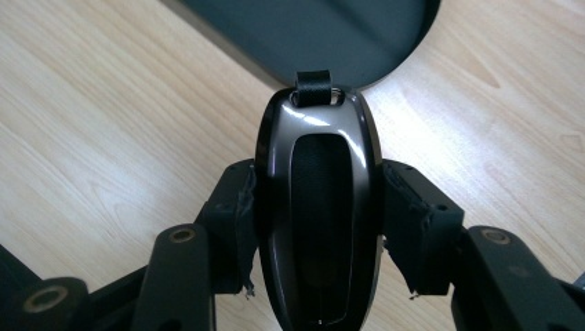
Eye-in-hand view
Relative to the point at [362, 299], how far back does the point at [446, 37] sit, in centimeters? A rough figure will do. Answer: 14 cm
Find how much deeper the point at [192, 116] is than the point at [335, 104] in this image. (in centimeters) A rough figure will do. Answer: 16 cm
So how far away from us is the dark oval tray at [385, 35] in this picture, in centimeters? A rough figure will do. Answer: 24 cm
